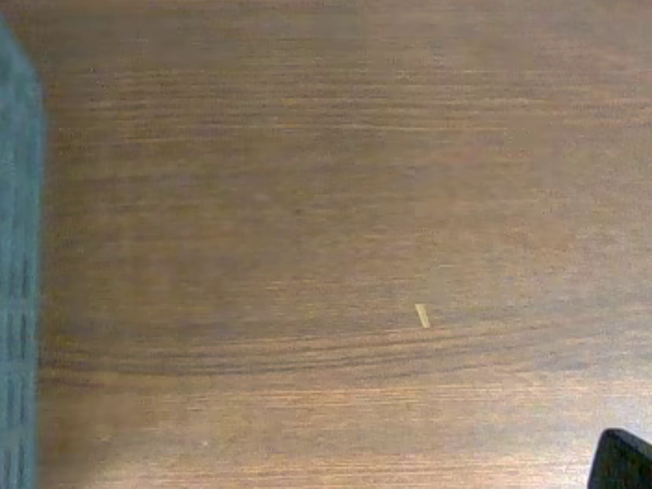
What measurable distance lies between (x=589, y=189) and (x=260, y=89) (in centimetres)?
24.6

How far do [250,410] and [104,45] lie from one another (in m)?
0.282

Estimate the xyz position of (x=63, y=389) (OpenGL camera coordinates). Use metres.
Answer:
(-0.177, -0.098, -0.395)

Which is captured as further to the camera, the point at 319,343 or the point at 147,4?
the point at 147,4

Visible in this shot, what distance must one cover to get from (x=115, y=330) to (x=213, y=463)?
11.1 cm

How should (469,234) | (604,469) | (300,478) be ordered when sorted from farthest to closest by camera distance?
1. (469,234)
2. (300,478)
3. (604,469)

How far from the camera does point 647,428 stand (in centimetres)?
40.9

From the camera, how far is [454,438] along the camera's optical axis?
1.320 feet

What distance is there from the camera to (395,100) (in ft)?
1.439

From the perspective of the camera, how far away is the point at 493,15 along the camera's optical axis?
45.2 cm

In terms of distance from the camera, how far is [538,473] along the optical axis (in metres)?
0.401

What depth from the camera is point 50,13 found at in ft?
1.434

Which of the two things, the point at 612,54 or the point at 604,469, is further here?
the point at 612,54

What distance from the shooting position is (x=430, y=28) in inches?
17.66

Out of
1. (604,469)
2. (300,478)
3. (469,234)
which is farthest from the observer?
(469,234)

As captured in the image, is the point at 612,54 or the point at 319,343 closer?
the point at 319,343

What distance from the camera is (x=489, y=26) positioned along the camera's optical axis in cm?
45.1

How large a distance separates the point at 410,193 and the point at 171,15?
0.718 ft

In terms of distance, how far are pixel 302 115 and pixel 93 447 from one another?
0.883 feet

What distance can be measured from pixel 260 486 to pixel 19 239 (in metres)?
0.221

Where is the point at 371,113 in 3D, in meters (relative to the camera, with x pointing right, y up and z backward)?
(0.032, 0.094, -0.436)

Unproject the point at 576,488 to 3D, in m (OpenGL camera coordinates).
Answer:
(0.166, -0.162, -0.401)

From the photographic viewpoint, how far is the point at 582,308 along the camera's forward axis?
0.421 m
